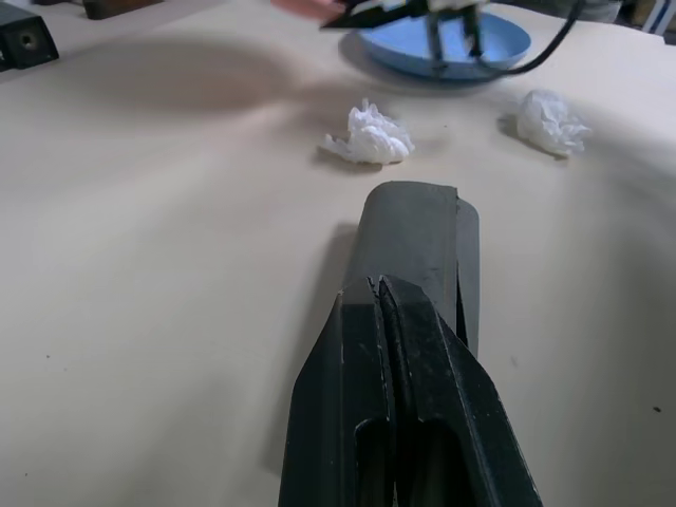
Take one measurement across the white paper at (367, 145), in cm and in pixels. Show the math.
Physical size ≈ 4.1 cm
Opposite edges: (355, 161), (388, 118)
Size in the image = √((388 − 355)² + (161 − 118)²) = 54 px
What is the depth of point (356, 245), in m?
0.193
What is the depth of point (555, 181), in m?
0.304
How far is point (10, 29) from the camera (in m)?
0.393
